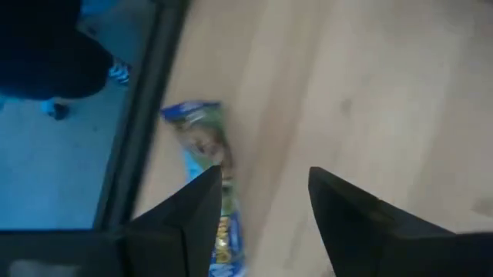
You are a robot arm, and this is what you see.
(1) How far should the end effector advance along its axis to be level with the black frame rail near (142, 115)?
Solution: approximately 0.073 m
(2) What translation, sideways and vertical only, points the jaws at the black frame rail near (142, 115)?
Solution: left: 0.083 m / up: 0.009 m
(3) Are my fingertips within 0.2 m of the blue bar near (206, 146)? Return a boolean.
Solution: true
